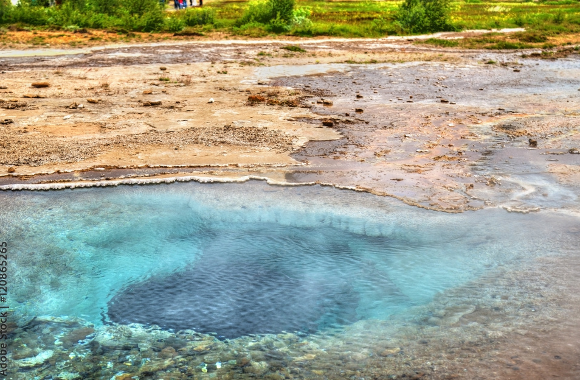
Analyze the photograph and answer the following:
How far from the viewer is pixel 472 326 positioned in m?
4.05

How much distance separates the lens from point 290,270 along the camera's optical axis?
4.88 meters

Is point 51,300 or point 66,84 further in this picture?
point 66,84

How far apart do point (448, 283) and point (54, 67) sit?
37.1ft

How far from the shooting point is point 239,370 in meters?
3.62

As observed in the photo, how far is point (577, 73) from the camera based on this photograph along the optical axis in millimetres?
14074

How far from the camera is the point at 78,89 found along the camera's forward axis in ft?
35.8

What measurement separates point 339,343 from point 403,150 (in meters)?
4.24

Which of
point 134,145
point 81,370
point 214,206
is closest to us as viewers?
point 81,370

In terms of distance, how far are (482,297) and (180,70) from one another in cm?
1007

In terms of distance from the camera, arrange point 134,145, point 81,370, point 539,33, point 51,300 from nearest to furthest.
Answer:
point 81,370 → point 51,300 → point 134,145 → point 539,33

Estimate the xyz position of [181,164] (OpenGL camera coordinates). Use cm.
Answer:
(-127, 30, -700)

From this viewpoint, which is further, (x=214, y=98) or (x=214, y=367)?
(x=214, y=98)

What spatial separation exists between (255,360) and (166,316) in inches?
33.4

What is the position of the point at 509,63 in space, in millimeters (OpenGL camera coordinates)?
(5794, 3342, -15724)

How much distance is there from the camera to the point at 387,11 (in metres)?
30.3

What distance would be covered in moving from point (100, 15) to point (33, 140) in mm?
14605

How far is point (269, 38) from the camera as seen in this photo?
19.3m

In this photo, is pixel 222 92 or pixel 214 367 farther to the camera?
pixel 222 92

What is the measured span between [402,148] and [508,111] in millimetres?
3149

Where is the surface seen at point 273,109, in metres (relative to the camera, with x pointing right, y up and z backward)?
(-0.27, 1.29, -9.58)

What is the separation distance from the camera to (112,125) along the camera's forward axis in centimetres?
854

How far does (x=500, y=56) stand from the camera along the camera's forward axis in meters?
17.1
